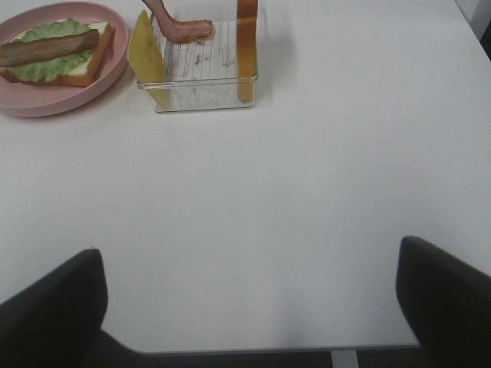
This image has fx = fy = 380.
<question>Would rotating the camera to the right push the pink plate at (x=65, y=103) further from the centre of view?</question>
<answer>Yes</answer>
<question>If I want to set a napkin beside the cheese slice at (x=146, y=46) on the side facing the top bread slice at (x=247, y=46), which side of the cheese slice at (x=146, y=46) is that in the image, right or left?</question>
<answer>Right</answer>
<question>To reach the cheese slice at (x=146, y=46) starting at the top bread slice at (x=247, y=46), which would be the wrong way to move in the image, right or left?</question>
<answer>Right</answer>
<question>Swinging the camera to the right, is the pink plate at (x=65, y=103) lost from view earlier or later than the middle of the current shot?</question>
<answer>Earlier</answer>
